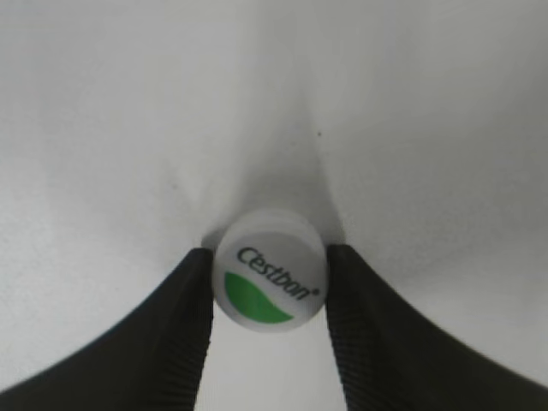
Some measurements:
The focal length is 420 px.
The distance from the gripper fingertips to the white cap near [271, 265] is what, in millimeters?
18 millimeters

